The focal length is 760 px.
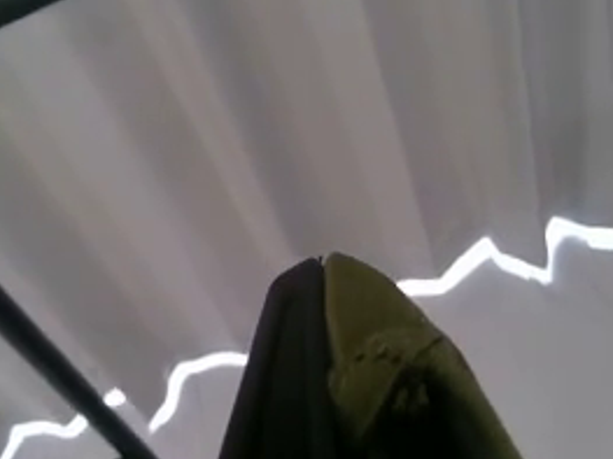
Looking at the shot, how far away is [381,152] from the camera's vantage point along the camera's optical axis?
4.235ft

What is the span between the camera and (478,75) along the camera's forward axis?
4.062 feet

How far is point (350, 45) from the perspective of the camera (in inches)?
44.93

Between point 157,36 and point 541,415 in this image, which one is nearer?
point 157,36

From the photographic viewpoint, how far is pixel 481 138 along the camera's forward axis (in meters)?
1.328

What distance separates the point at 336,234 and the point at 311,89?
0.313 m

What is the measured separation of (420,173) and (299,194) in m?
0.217

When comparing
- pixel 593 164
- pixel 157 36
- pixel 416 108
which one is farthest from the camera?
pixel 593 164

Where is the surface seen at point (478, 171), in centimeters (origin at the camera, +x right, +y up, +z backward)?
(30.7, 10.0, -138.5)

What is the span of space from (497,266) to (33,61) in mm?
958

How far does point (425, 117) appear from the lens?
4.159 feet

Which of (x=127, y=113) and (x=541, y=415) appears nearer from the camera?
(x=127, y=113)

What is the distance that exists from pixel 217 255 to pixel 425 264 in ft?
1.405

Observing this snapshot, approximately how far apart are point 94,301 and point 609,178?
3.195 feet

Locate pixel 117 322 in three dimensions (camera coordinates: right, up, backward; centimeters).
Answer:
(-35.5, -17.7, -140.5)

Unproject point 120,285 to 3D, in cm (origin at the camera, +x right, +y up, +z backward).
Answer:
(-33.7, -10.3, -135.7)

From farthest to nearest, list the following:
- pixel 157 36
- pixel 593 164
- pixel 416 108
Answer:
1. pixel 593 164
2. pixel 416 108
3. pixel 157 36

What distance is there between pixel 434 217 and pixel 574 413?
0.427m

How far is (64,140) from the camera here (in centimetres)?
112.2

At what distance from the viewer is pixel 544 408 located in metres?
1.323

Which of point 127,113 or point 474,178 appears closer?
point 127,113

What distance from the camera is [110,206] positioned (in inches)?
48.23

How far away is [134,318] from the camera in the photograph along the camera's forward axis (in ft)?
4.653
